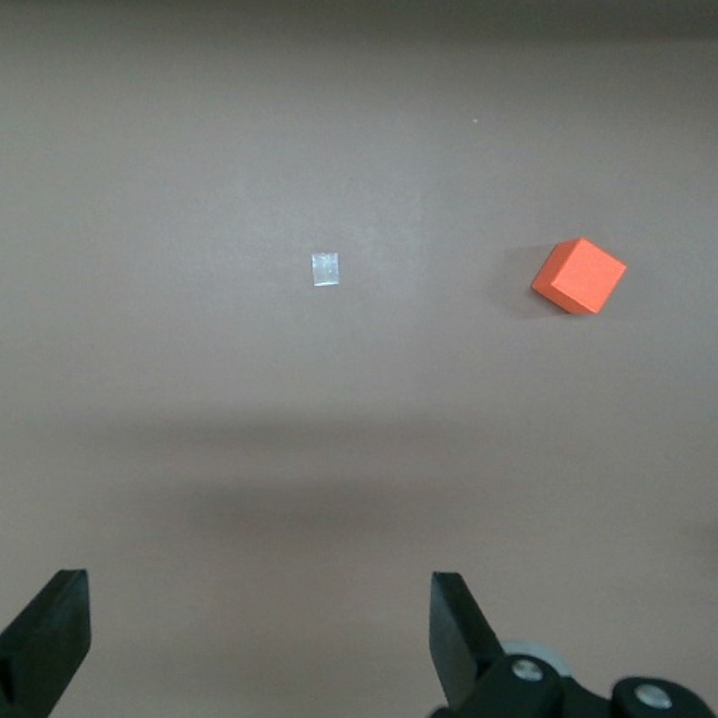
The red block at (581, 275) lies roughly 45.0 cm from the fingertips.
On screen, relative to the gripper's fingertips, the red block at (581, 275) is higher.
